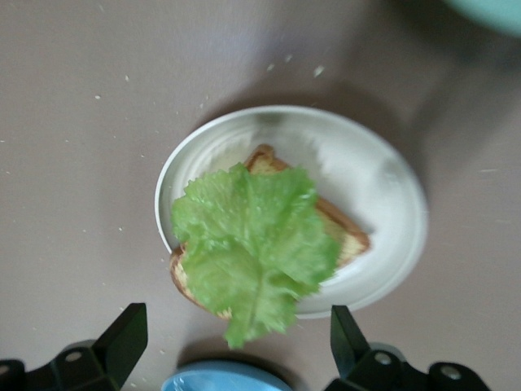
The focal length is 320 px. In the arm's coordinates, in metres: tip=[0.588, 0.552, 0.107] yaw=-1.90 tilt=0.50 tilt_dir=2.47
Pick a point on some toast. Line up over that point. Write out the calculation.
Toast: pixel (348, 236)
Where the gripper would land: (257, 249)
Offset right in the image ≈ 0.062 m
Offset up in the image ≈ -0.017 m, ignoring height (the point only appears above the landing spot because of the viewpoint)
Image right, in the arm's axes = (cos(yaw), sin(yaw)) = (cos(-1.90), sin(-1.90)) = (-0.323, -0.946)
Image up, in the arm's axes = (-sin(yaw), cos(yaw)) = (0.946, -0.323)
Move = offset right × image right + offset up × image up = 0.062 × (-0.323, -0.946) + (-0.017) × (0.946, -0.323) = (-0.036, -0.053) m
Goal = tip + move = (0.588, 0.552) + (-0.036, -0.053) = (0.552, 0.499) m
Length of the move = √((-0.036)² + (-0.053)²) = 0.064 m
Already lined up (within 0.02 m)? 0.064 ≥ 0.02, so no
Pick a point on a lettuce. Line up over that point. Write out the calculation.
Lettuce: pixel (251, 236)
Where the gripper would land: (257, 249)
Offset right in the image ≈ -0.004 m
Offset up in the image ≈ 0.008 m
Image right, in the arm's axes = (cos(yaw), sin(yaw)) = (cos(-1.90), sin(-1.90)) = (-0.323, -0.946)
Image up, in the arm's axes = (-sin(yaw), cos(yaw)) = (0.946, -0.323)
Move = offset right × image right + offset up × image up = -0.004 × (-0.323, -0.946) + 0.008 × (0.946, -0.323) = (0.009, 0.001) m
Goal = tip + move = (0.588, 0.552) + (0.009, 0.001) = (0.597, 0.553) m
Length of the move = √(0.009² + 0.001²) = 0.009 m
Already lined up (within 0.02 m)? 0.009 < 0.02, so yes
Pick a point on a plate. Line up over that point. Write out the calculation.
Plate: pixel (383, 179)
Where the gripper would land: (257, 249)
Offset right in the image ≈ 0.079 m
Offset up in the image ≈ 0.027 m
Image right, in the arm's axes = (cos(yaw), sin(yaw)) = (cos(-1.90), sin(-1.90)) = (-0.323, -0.946)
Image up, in the arm's axes = (-sin(yaw), cos(yaw)) = (0.946, -0.323)
Move = offset right × image right + offset up × image up = 0.079 × (-0.323, -0.946) + 0.027 × (0.946, -0.323) = (0.000, -0.083) m
Goal = tip + move = (0.588, 0.552) + (0.000, -0.083) = (0.588, 0.469) m
Length of the move = √(0.000² + (-0.083)²) = 0.083 m
Already lined up (within 0.02 m)? 0.083 ≥ 0.02, so no
